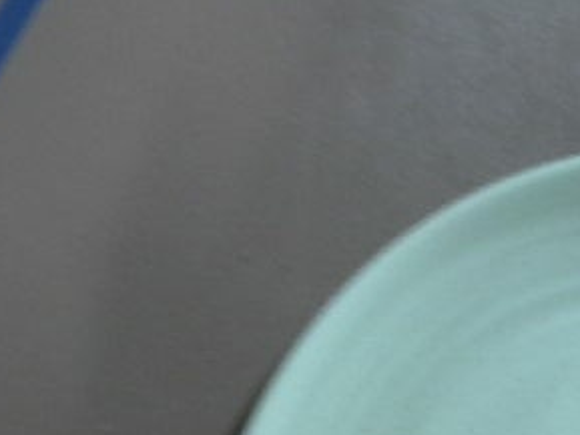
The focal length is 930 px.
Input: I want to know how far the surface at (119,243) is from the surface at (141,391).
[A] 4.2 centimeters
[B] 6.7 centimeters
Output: [A] 4.2 centimeters
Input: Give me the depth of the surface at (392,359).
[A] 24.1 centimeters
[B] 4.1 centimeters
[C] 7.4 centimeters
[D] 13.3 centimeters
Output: [A] 24.1 centimeters
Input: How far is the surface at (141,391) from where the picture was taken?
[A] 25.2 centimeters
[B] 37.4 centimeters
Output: [A] 25.2 centimeters
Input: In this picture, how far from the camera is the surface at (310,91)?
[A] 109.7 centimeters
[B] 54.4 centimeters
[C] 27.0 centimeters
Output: [C] 27.0 centimeters
